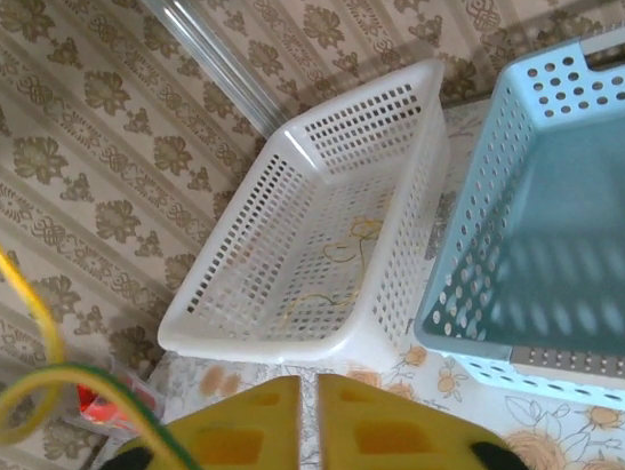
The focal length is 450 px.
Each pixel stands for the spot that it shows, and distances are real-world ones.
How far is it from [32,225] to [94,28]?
0.306m

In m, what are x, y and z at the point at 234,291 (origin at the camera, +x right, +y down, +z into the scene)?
(-0.091, 0.065, 0.521)

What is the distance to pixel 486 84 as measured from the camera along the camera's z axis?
0.580 metres

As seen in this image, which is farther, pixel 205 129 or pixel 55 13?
pixel 205 129

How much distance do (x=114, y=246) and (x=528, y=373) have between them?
60.0 cm

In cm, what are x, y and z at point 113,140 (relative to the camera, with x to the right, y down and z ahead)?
(-30.3, -14.4, 66.8)

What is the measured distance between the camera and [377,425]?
72 millimetres

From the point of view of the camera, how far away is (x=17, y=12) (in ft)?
1.920

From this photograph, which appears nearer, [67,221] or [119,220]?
[67,221]

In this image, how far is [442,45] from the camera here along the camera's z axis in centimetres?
56.6

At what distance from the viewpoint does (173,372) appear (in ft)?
1.943

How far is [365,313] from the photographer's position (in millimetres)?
295

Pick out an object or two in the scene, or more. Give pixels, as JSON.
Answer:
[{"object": "yellow-green cable", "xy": [61, 371]}]

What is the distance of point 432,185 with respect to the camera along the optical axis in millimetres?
438

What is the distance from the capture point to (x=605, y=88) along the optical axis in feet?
1.267

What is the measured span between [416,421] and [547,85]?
425mm

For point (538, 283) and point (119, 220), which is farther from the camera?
point (119, 220)

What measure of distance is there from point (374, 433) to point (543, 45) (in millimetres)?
560
